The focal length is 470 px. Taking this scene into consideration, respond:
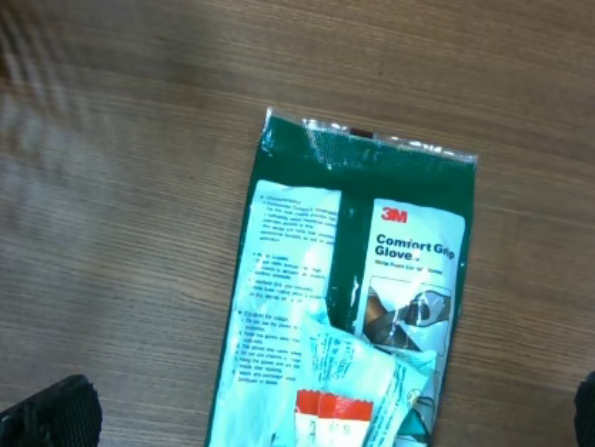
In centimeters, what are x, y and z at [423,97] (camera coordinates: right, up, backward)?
(8.4, 8.3, -30.3)

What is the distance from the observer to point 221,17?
0.311m

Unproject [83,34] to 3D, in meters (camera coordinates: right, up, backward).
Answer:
(-0.132, 0.117, -0.306)

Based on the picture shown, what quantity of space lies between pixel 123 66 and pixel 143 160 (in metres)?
0.063

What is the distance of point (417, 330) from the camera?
257 mm

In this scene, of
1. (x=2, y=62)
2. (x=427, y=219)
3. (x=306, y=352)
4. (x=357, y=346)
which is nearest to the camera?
(x=357, y=346)

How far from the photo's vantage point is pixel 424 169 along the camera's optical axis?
11.29 inches

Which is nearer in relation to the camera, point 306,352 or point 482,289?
point 306,352

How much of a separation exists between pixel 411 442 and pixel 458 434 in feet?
0.134

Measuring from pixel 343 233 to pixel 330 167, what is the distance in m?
0.043

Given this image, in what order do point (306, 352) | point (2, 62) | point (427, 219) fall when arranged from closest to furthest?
point (306, 352) < point (427, 219) < point (2, 62)

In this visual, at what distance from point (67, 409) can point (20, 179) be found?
238 mm

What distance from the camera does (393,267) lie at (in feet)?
0.871

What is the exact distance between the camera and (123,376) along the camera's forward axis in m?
0.264

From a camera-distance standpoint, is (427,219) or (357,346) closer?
(357,346)

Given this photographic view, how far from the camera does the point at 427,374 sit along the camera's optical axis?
249mm

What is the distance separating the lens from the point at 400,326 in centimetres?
25.8

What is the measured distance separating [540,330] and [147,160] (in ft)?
0.864

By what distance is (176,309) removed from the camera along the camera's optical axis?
0.272m

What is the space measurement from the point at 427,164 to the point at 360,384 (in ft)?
0.471

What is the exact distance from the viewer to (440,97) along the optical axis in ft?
0.996

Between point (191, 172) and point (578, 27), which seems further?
point (578, 27)

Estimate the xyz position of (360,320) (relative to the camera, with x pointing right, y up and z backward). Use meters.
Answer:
(0.036, -0.055, -0.259)
